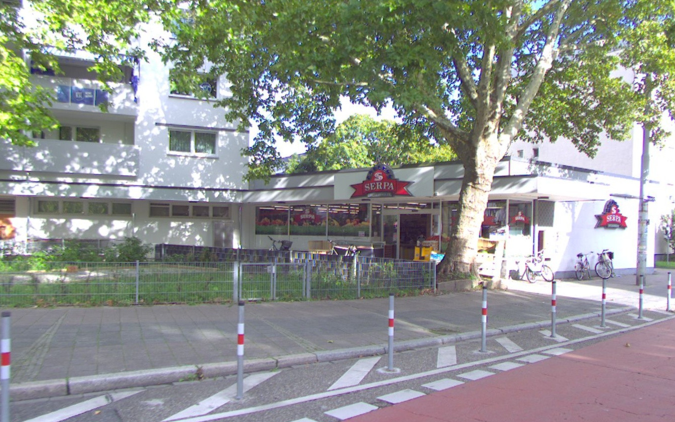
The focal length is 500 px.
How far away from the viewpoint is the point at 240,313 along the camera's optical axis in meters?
9.10

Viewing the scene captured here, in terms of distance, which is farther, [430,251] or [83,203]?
[83,203]

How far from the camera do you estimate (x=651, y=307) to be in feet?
42.3

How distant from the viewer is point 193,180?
24.2m

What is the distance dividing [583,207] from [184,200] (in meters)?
17.5

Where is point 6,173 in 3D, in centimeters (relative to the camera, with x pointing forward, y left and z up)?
(2118, 1475, 164)

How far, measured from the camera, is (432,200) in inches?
834

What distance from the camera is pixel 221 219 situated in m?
23.9

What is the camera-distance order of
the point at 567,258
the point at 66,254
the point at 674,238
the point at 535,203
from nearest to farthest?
1. the point at 66,254
2. the point at 535,203
3. the point at 567,258
4. the point at 674,238

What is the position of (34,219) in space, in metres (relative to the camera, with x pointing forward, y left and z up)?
(21.48, 13.70, -0.36)

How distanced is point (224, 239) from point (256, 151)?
23.6 feet

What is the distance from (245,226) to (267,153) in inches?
287

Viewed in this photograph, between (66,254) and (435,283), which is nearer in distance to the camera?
(435,283)

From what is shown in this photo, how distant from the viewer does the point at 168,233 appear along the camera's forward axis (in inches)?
930

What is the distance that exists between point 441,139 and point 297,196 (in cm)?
631

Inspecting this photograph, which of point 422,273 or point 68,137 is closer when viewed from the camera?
point 422,273

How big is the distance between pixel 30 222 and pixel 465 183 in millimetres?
18740

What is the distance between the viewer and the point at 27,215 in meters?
21.3

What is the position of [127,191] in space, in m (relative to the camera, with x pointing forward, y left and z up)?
(21.33, 9.26, 0.83)

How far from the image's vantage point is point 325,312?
9.75 meters

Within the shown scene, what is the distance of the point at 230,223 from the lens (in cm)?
2407

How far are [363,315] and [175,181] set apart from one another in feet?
55.7

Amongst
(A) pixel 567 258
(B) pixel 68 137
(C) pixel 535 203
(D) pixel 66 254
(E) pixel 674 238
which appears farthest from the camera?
(E) pixel 674 238
